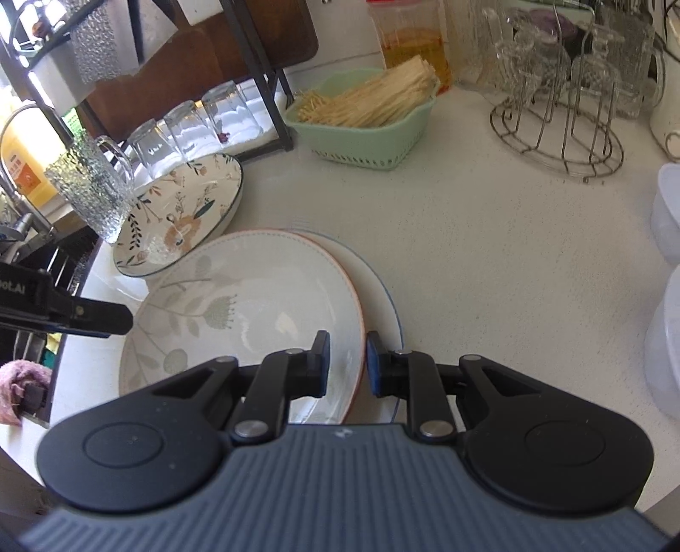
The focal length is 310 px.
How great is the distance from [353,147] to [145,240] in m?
0.27

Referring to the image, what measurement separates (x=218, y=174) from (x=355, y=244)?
8.42 inches

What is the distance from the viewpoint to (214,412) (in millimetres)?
63

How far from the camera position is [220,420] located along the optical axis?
6.6 centimetres

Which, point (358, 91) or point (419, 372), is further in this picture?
point (358, 91)

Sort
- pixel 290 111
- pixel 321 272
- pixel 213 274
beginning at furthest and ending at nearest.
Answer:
pixel 290 111 > pixel 213 274 > pixel 321 272

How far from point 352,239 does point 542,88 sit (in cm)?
27.7

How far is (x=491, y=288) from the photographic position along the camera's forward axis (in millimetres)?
202

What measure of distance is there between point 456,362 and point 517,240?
10.9 cm

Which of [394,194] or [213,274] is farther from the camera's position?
[394,194]

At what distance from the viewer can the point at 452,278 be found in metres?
0.21

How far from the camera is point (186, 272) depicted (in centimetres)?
22.6

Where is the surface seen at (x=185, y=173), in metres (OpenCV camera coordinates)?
(-0.211, -0.114, 0.365)

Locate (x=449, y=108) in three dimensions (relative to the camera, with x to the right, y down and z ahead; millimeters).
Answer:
(130, -193, 350)

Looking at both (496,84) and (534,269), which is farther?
(496,84)

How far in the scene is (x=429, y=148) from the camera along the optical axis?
30.7 cm

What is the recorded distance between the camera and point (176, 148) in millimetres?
398

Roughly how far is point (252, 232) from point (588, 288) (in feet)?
0.82

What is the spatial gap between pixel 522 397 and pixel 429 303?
148 mm

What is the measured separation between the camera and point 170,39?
25.1 centimetres

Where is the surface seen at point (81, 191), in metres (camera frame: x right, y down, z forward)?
(-0.314, -0.082, 0.269)

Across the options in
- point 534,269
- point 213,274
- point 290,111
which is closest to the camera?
point 534,269

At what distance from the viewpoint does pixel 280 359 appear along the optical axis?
0.288ft
